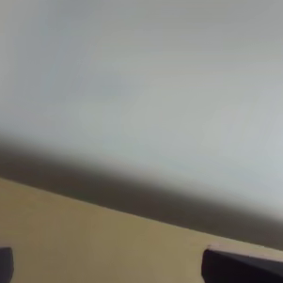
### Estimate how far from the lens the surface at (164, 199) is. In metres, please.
0.584 m

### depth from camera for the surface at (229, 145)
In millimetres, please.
484 mm

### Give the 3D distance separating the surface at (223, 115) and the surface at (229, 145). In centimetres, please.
5.8 cm

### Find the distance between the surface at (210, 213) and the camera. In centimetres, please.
60.1 cm

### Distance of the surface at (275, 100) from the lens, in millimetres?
422 mm

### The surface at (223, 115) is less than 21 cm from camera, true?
no

